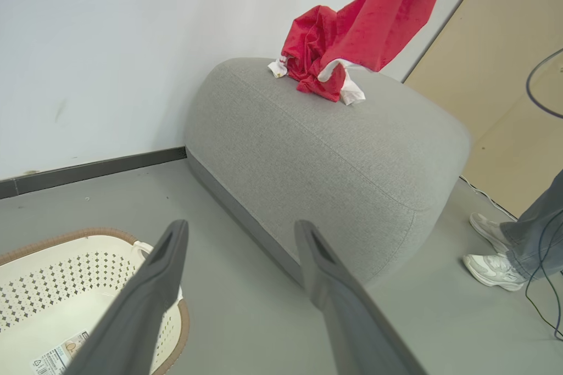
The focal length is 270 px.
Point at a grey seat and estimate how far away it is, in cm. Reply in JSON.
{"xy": [299, 157], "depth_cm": 47.6}
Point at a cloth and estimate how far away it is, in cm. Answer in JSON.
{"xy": [358, 36], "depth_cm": 41.1}
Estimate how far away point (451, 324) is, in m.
0.74
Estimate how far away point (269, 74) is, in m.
0.55
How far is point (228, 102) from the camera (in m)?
0.55
